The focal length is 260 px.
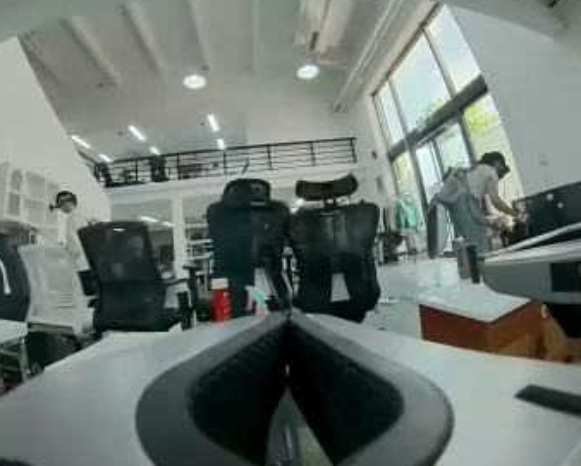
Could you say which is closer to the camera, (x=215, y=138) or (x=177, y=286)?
(x=177, y=286)

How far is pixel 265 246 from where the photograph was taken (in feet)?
4.86

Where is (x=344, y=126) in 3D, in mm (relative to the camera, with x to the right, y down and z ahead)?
(1389, -2646, 6087)

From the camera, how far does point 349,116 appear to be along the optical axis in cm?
613.2

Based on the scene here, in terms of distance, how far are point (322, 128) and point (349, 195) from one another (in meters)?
5.30

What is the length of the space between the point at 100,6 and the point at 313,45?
4.25 metres

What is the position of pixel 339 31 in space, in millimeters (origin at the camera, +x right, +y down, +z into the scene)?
(992, -3813, 4021)

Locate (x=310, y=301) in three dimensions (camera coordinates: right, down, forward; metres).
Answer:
(0.113, 0.396, 1.504)

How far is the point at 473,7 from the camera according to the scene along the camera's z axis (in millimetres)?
1302

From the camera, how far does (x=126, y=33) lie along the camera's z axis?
392.7 cm

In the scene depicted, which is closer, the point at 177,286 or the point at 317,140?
the point at 177,286

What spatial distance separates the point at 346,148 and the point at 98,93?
6573mm

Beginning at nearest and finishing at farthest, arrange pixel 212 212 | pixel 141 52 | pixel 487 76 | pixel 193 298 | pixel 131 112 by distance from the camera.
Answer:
pixel 212 212, pixel 193 298, pixel 487 76, pixel 141 52, pixel 131 112

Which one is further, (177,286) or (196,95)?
(196,95)

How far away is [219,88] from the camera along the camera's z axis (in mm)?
5607

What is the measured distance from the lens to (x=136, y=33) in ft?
13.13

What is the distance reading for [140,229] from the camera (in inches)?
47.04

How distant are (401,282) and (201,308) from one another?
4.25 meters

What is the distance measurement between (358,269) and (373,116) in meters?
5.26

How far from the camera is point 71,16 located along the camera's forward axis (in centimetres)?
94.3

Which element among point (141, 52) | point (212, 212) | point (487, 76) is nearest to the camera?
point (212, 212)

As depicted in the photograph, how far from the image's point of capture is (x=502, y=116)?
99.22 inches

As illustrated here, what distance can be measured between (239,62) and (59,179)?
4683mm
